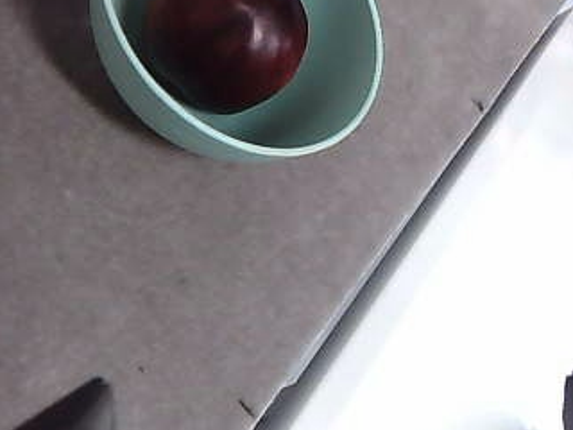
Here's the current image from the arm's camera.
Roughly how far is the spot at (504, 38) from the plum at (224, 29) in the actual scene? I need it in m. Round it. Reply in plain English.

Around 0.23 metres.

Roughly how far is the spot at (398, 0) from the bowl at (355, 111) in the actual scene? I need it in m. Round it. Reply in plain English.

Around 0.14 metres.

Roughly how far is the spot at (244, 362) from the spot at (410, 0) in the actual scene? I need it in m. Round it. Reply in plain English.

Around 0.22 metres.

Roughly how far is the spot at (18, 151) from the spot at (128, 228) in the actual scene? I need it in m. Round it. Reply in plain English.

Around 0.05 metres.

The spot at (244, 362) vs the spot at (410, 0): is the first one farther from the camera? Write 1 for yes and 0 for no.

0

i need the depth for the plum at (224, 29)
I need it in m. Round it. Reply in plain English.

0.30 metres or so.

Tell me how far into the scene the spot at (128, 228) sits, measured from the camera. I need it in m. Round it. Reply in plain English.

0.32 metres from the camera.

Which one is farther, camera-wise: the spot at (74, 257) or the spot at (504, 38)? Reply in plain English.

The spot at (504, 38).

